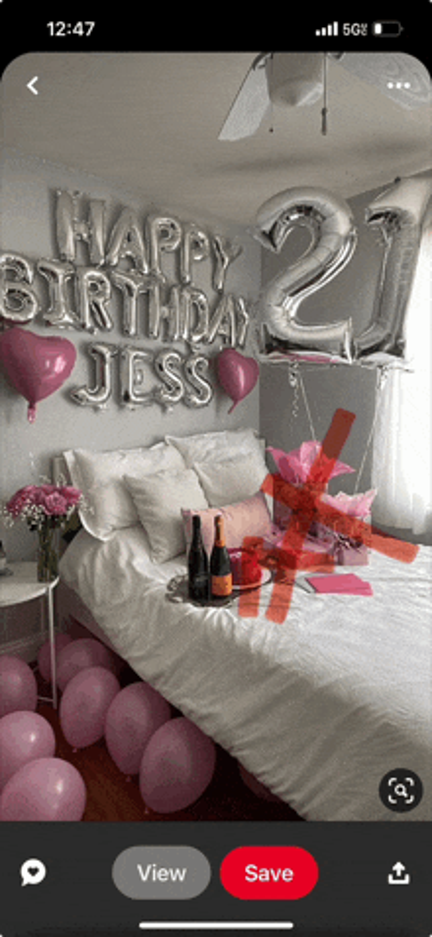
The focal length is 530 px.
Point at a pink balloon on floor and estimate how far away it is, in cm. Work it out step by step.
Location: (175, 767)
Edge pixels: (158, 812), (193, 723)
Size in pixels = √((193 − 158)² + (812 − 723)²) = 96 px
Physical size ≈ 29.2 cm
Depth = focal length × physical size / size in pixels = 530 × 29.2 / 96 = 161.2 cm
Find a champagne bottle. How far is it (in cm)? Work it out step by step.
Location: (220, 562)
Edge pixels: (218, 515), (222, 598)
Size in pixels = √((222 − 218)² + (598 − 515)²) = 83 px
Physical size ≈ 29.9 cm
Depth = focal length × physical size / size in pixels = 530 × 29.9 / 83 = 190.9 cm
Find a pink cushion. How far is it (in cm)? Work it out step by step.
Location: (232, 521)
Edge pixels: (185, 531), (268, 515)
Size in pixels = √((268 − 185)² + (531 − 515)²) = 85 px
Physical size ≈ 36.2 cm
Depth = focal length × physical size / size in pixels = 530 × 36.2 / 85 = 225.7 cm
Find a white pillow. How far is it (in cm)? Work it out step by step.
Location: (112, 486)
Edge pixels: (81, 511), (163, 442)
Size in pixels = √((163 − 81)² + (511 − 442)²) = 107 px
Physical size ≈ 48.0 cm
Depth = focal length × physical size / size in pixels = 530 × 48.0 / 107 = 237.8 cm
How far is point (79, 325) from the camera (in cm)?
219.2
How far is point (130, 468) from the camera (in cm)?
242.4
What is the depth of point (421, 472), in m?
2.21
